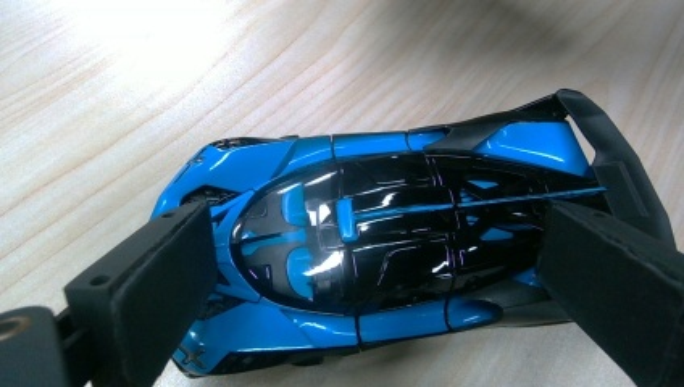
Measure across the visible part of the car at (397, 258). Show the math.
Actual size ≈ 6.1 cm
Opposite edges: (379, 133), (409, 337)
Size in the image = √((409 - 379)² + (337 - 133)²) = 206 px
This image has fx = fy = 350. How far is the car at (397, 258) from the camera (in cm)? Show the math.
Distance = focal length × actual size / size in the image = 350 × 6.1 / 206 = 10.4 cm
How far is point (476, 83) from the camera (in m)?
0.155
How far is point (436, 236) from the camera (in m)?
0.094
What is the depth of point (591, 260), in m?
0.070
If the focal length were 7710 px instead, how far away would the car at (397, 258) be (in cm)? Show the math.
Distance = focal length × actual size / size in the image = 7710 × 6.1 / 206 = 228.3 cm
